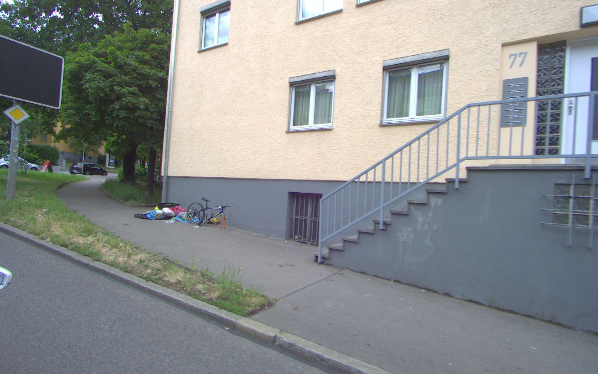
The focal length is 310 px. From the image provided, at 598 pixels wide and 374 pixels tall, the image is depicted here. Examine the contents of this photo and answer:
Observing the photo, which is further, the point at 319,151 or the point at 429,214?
the point at 319,151

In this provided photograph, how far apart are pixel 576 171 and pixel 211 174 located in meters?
8.33

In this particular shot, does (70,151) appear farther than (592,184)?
Yes

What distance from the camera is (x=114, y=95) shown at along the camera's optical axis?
1039cm

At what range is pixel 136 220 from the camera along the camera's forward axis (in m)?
8.64

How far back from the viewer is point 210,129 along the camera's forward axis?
31.3 ft

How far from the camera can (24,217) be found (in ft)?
22.6

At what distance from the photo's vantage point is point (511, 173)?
14.6ft

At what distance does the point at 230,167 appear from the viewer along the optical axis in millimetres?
9035

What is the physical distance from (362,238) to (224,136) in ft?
18.3

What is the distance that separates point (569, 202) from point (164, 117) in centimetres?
1272

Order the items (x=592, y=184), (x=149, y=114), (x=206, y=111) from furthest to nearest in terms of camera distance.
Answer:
1. (x=149, y=114)
2. (x=206, y=111)
3. (x=592, y=184)

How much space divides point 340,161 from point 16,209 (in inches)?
311

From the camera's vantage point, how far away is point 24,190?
12055mm

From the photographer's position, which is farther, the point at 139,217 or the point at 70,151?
the point at 70,151

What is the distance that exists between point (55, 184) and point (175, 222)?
12300 millimetres

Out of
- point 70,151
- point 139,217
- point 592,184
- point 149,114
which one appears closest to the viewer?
point 592,184

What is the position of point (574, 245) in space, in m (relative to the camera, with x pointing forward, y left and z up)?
(4.05, -3.61, -0.64)

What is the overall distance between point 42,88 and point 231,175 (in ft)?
19.7

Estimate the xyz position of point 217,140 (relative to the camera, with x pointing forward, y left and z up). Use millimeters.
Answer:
(9368, 2525, 1618)

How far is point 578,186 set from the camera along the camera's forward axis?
407 centimetres

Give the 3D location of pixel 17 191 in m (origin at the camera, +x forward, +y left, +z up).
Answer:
(11.54, 10.63, 0.16)

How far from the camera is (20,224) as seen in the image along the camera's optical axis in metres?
6.38
